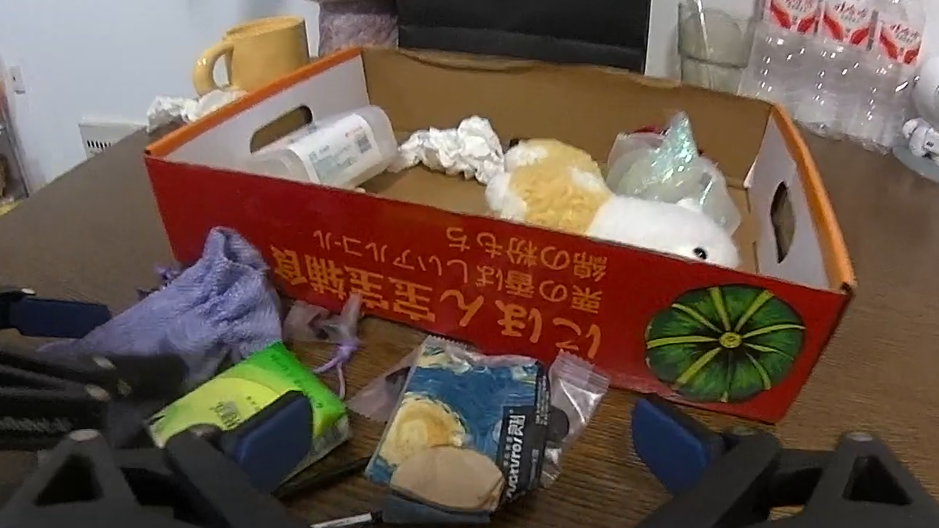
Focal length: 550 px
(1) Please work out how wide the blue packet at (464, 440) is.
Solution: About 53mm
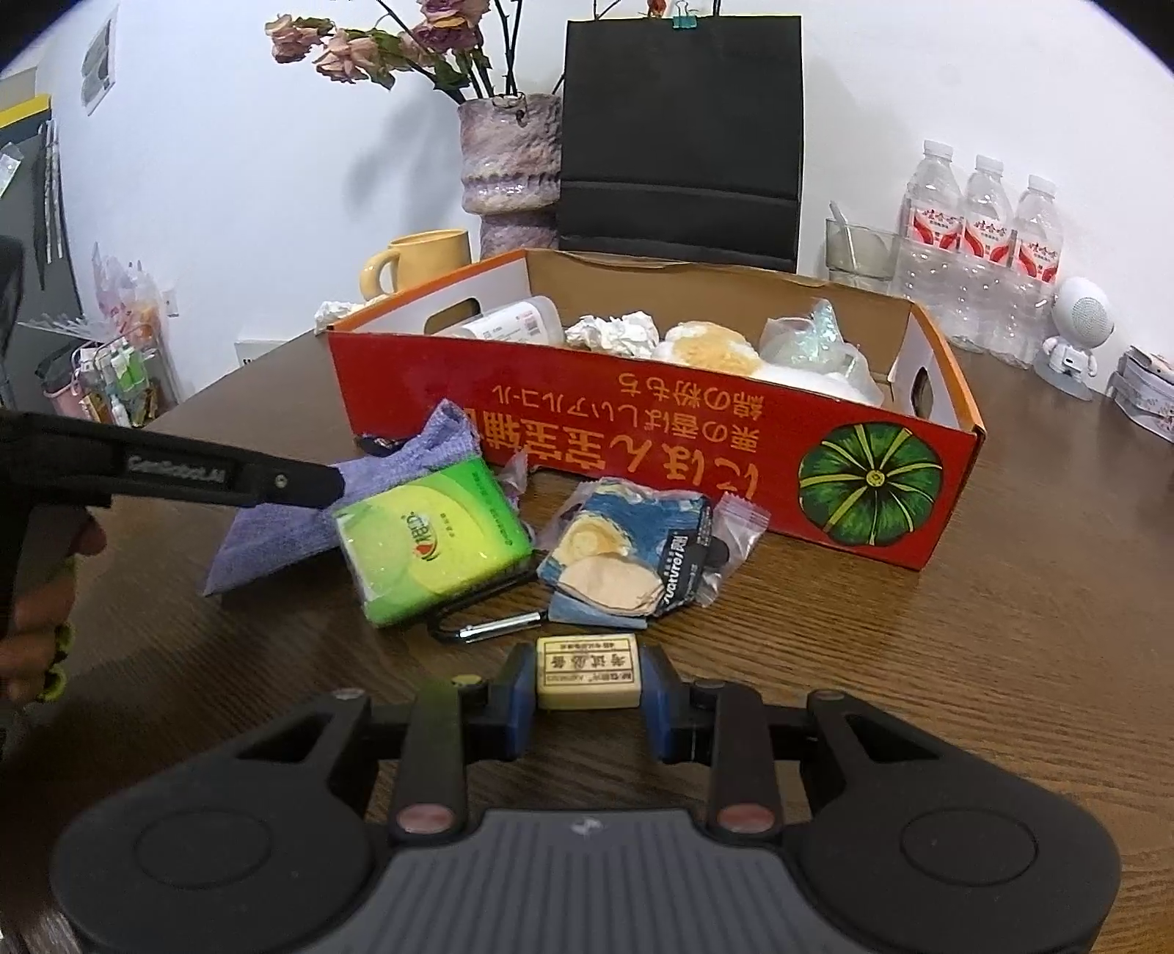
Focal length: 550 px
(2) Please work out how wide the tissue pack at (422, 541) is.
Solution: About 64mm
